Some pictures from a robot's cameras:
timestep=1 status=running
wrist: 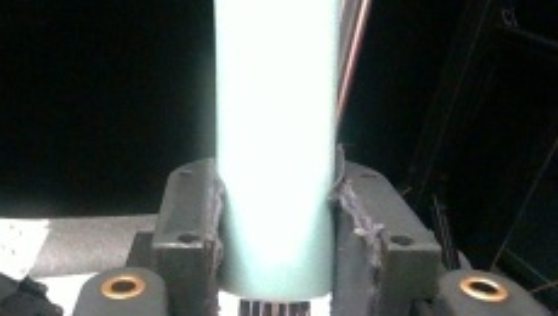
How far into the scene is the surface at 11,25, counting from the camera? ~105.6 centimeters
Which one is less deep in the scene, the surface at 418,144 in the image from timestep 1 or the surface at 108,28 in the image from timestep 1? the surface at 108,28 in the image from timestep 1
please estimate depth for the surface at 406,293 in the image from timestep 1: ~7.7 centimeters
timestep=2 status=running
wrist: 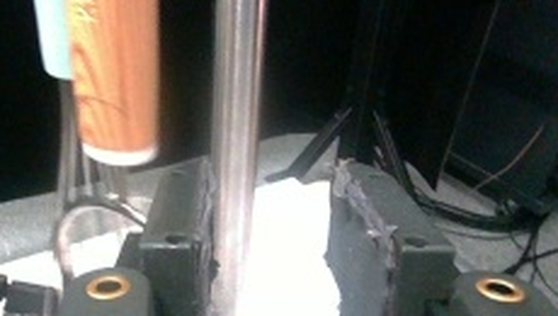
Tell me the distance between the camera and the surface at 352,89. ~155.0 centimeters
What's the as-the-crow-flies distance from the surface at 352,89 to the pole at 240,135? ~139.5 centimeters
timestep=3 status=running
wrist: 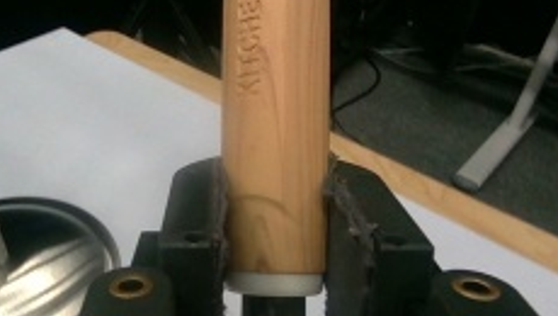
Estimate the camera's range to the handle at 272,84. ~10.3 centimeters
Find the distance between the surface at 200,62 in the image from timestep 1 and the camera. ~125.7 centimeters
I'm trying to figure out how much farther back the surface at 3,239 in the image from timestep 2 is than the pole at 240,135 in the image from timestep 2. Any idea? ~108.0 centimeters
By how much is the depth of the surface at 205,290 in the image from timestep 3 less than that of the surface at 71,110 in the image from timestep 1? 112.6 centimeters
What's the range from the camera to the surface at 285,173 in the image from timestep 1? ~9.4 centimeters
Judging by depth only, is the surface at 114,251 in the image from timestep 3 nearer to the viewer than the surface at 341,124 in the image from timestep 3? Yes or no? yes
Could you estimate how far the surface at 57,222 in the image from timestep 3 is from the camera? ~34.4 centimeters
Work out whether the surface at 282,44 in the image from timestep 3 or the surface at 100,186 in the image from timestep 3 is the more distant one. the surface at 100,186 in the image from timestep 3
